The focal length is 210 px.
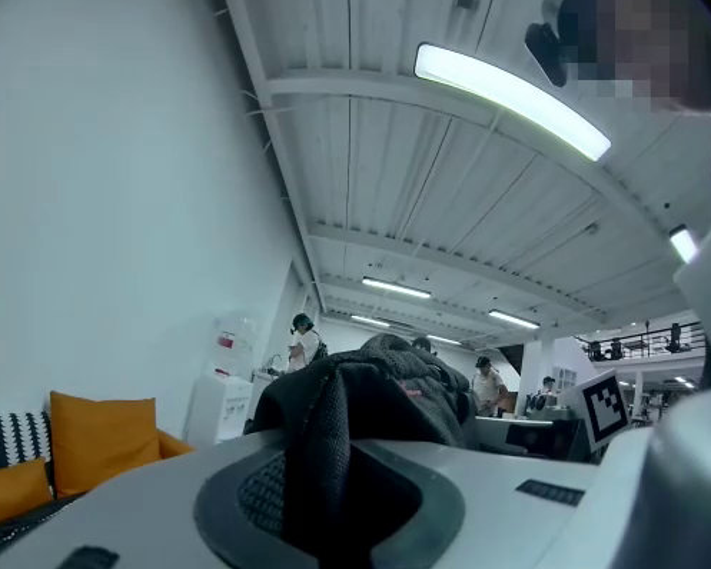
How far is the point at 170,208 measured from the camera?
0.87 meters

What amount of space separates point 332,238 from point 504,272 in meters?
2.52

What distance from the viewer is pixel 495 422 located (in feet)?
0.53

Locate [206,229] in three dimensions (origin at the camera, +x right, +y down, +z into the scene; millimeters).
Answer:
(-944, -391, 1201)

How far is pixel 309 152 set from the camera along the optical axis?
6.294 ft

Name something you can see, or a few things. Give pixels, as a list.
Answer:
- black mesh strap (324, 481)

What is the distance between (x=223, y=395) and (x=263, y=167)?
1933mm

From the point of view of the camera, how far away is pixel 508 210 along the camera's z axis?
2032mm

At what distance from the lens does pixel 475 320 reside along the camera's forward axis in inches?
178.03

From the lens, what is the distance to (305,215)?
2773 millimetres

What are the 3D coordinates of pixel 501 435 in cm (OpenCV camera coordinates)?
(13.8, 12.9, 15.2)

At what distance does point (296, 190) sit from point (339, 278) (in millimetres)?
2462

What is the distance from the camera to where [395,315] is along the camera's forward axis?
5.12 meters

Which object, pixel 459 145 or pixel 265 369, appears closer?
pixel 459 145

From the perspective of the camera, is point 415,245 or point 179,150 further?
point 415,245

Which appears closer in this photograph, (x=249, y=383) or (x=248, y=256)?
(x=249, y=383)

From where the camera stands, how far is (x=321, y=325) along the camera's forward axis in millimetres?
5178

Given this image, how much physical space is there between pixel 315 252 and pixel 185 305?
285.0 cm
